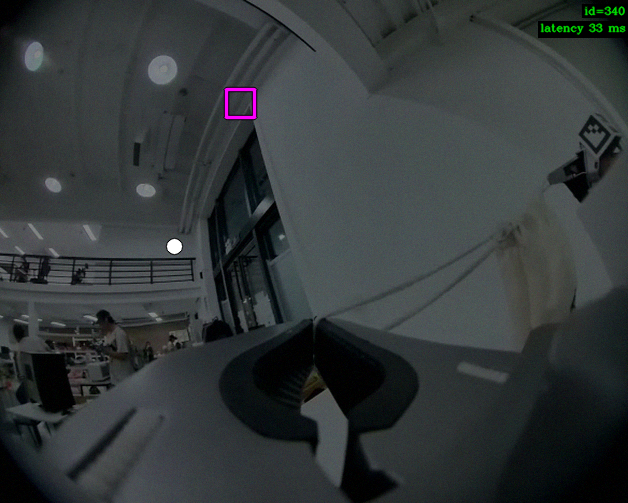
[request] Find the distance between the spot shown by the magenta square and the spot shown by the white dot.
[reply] 17.2 feet
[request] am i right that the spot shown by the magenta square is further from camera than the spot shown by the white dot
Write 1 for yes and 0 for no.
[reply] 0
